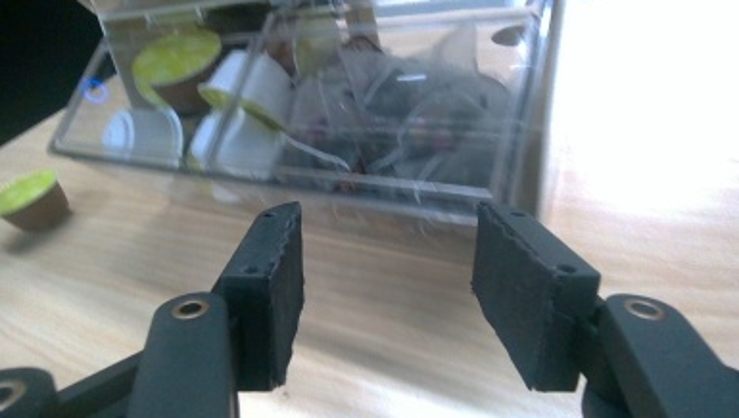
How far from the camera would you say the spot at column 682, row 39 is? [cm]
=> approximately 33.3 cm
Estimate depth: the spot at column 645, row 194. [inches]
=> approximately 8.8 in
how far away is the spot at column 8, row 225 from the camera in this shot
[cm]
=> approximately 34.6 cm
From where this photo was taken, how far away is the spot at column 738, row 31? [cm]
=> approximately 32.2 cm
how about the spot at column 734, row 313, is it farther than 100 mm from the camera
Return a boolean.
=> true
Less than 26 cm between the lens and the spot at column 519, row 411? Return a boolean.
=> true
